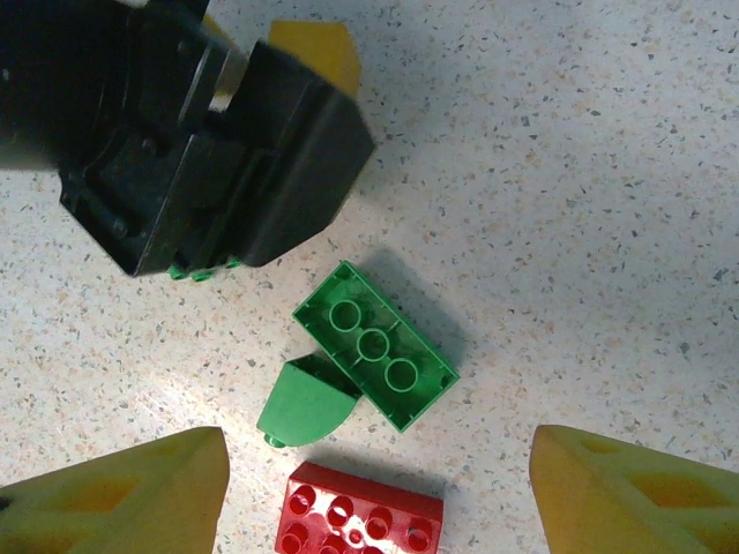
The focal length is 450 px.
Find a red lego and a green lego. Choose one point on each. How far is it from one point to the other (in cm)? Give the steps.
Red lego: at (337, 513), depth: about 17.9 cm
Green lego: at (396, 368), depth: about 17.9 cm
Gap across the image: about 6.2 cm
Depth gap = 17.9 - 17.9 = 0.0 cm
Straight-line distance = sqrt(gap across the image^2 + depth gap^2) = sqrt(6.2^2 + 0.0^2) = 6.2 cm
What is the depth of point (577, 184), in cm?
18.7
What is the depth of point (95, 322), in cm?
22.5
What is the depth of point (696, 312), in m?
0.176
